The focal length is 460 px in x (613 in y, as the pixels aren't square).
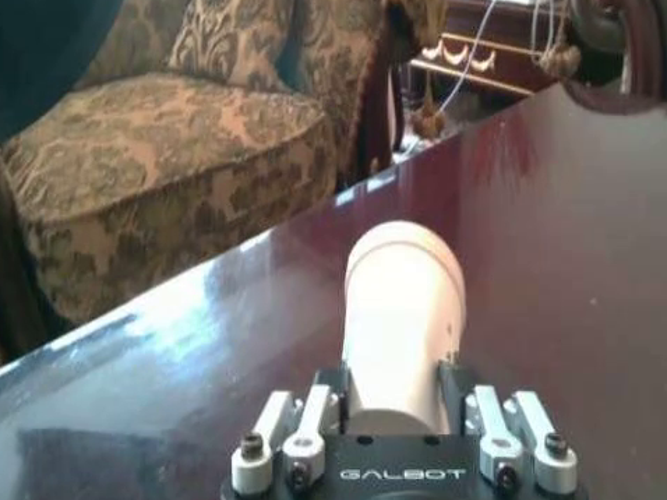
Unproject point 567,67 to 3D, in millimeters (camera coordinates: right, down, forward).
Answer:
(601, -351, 1110)

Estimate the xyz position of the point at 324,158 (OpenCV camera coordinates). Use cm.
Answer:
(-1.6, -13.9, 91.5)

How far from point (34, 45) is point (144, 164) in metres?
0.534

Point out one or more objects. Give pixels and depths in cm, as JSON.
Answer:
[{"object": "glossy dark brown table", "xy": [610, 313], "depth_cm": 30.9}, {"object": "white paper cup", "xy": [401, 313], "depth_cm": 20.6}]

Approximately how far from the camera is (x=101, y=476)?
10.20 inches

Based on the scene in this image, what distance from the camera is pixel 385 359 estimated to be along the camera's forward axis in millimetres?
187

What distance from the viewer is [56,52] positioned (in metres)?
0.256

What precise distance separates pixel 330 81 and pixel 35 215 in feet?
1.828

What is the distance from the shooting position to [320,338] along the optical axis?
32.1cm

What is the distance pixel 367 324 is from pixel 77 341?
0.815 feet

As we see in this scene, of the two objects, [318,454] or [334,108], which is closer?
[318,454]

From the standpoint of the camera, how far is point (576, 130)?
562 millimetres

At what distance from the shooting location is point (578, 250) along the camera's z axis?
368mm

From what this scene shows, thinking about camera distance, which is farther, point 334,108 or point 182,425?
point 334,108

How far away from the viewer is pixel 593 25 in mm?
1036

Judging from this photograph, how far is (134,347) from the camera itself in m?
0.335

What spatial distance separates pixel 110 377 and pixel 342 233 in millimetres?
204

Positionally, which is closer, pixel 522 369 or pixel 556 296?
pixel 522 369
